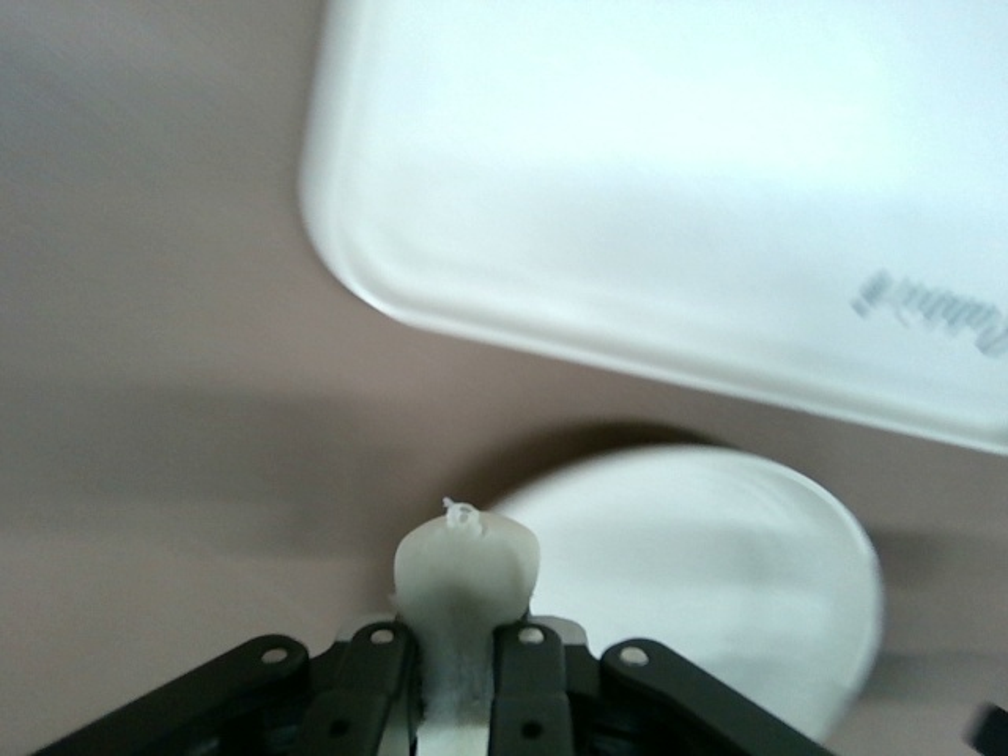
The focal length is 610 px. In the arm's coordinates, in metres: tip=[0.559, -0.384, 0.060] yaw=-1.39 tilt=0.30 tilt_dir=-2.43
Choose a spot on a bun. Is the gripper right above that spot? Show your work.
Bun: pixel (468, 572)
Where the gripper would land: (470, 615)
Offset right in the image ≈ -0.002 m
Offset up in the image ≈ 0.037 m
Image right, in the arm's axes = (cos(yaw), sin(yaw)) = (cos(-1.39), sin(-1.39)) = (0.180, -0.984)
Image up, in the arm's axes = (-sin(yaw), cos(yaw)) = (0.984, 0.180)
Move = offset right × image right + offset up × image up = -0.002 × (0.180, -0.984) + 0.037 × (0.984, 0.180) = (0.036, 0.009) m
Goal = tip + move = (0.559, -0.384) + (0.036, 0.009) = (0.595, -0.375) m
Distance to move = √(0.036² + 0.009²) = 0.037 m
Lined up (within 0.02 m)? 0.037 ≥ 0.02, so no
